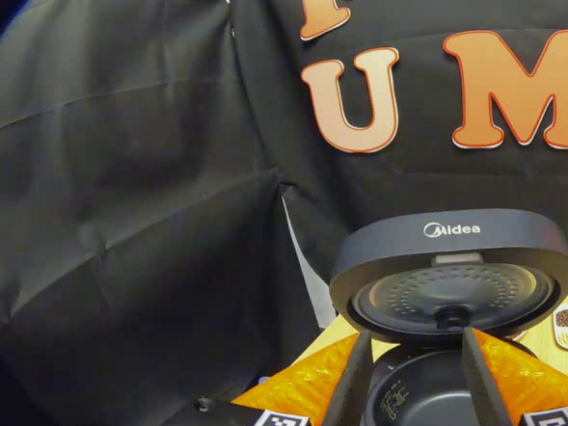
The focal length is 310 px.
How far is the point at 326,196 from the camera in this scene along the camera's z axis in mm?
1126

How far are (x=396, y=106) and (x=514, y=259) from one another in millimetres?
662

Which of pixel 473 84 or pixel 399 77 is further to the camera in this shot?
pixel 399 77

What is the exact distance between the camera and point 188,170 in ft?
2.925

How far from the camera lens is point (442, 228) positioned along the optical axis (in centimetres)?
17.9

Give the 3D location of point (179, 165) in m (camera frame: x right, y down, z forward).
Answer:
(-0.317, -0.148, 0.869)

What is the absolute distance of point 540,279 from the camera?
190 mm

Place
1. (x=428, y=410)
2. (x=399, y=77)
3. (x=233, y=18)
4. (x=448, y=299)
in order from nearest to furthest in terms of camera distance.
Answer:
(x=448, y=299)
(x=428, y=410)
(x=399, y=77)
(x=233, y=18)

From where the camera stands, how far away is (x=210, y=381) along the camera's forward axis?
0.914 m

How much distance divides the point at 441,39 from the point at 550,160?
0.410m

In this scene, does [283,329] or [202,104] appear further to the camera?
[283,329]

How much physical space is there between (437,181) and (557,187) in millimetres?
307

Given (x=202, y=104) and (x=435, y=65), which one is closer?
(x=435, y=65)

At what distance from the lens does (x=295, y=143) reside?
108.0 centimetres

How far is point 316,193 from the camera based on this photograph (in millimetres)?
1137

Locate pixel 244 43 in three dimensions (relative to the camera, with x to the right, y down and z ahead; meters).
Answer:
(-0.212, -0.686, 0.998)

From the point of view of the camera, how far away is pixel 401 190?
2.611ft

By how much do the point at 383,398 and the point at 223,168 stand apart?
0.860 metres

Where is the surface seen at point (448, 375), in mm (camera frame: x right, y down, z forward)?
(201, 264, 329)

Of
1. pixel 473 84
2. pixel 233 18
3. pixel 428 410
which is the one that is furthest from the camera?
pixel 233 18

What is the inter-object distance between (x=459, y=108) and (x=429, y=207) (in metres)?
0.312

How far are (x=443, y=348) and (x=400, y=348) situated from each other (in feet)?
0.193

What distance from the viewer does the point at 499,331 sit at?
0.270m
